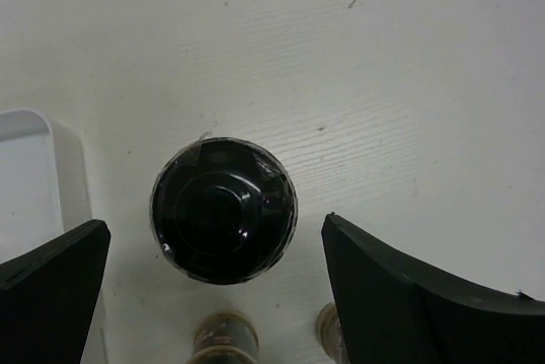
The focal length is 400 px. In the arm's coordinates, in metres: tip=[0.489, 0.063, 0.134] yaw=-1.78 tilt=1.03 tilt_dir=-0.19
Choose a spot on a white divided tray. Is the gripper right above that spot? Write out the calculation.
White divided tray: pixel (69, 146)
Where the gripper would land: (214, 227)
Error right in the image ≈ -0.096 m
Error up in the image ≈ 0.054 m
Image right, in the arm's axes = (cos(yaw), sin(yaw)) = (cos(-1.78), sin(-1.78)) = (-0.208, -0.978)
Image up, in the arm's axes = (-sin(yaw), cos(yaw)) = (0.978, -0.208)
Move = error right × image right + error up × image up = -0.096 × (-0.208, -0.978) + 0.054 × (0.978, -0.208) = (0.073, 0.083) m
New position = tip + move = (0.489, 0.063) + (0.073, 0.083) = (0.562, 0.146) m
Length of the move = √(0.073² + 0.083²) = 0.111 m
Lined up (within 0.02 m)? 0.111 ≥ 0.02, so no
